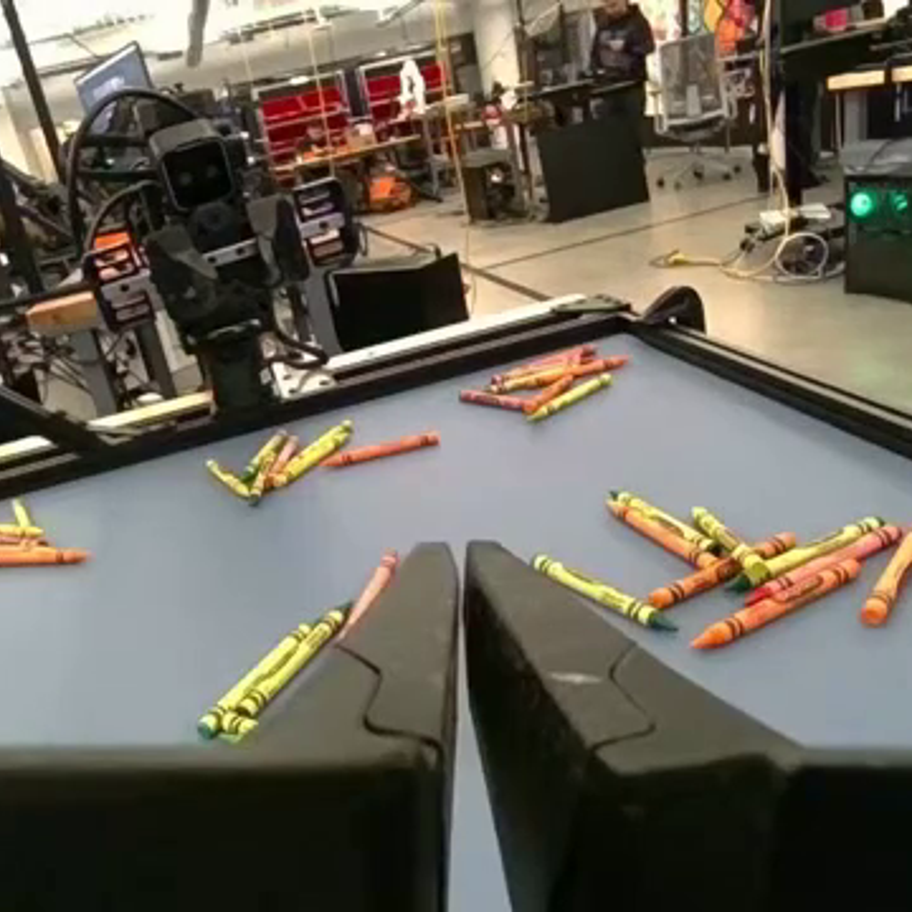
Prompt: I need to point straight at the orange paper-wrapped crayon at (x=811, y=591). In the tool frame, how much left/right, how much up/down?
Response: The in-plane displacement from the gripper axis to the orange paper-wrapped crayon at (x=811, y=591) amounts to 180 millimeters right and 129 millimeters down.

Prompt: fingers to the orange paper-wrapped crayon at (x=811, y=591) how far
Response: Measured from the fingertips, the orange paper-wrapped crayon at (x=811, y=591) is 314 millimeters away.

